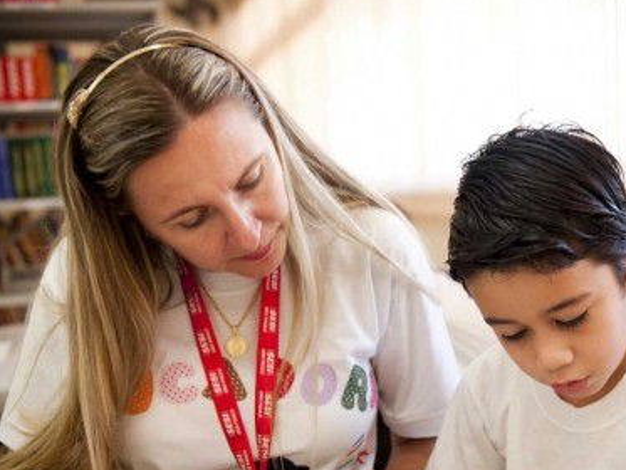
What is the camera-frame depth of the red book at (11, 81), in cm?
407.4
